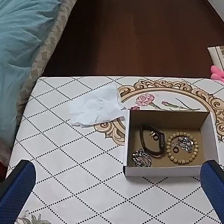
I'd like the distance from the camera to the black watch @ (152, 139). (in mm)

About 438 mm.

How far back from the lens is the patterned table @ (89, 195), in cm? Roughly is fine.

That's 37 cm.

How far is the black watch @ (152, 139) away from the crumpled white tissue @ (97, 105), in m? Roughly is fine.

They're about 0.16 m apart.

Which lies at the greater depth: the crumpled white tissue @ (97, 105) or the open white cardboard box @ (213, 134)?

The crumpled white tissue is more distant.

